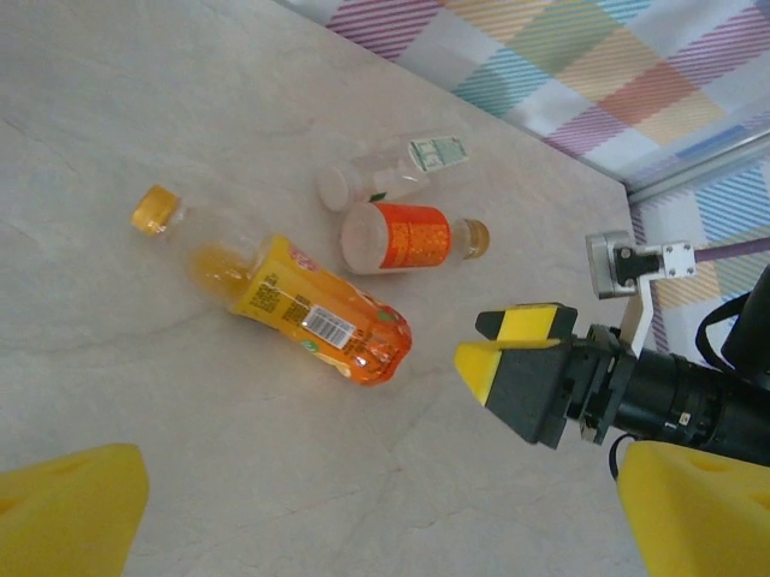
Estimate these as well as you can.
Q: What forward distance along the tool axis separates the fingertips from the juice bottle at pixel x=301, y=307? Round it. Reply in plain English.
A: Roughly 21 cm.
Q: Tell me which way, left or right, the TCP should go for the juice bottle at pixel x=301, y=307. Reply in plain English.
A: Confirmed: left.
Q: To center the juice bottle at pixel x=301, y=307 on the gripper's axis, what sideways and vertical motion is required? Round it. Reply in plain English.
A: Shift 5 cm to the left and 7 cm down.
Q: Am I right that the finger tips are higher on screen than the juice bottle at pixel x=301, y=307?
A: No.
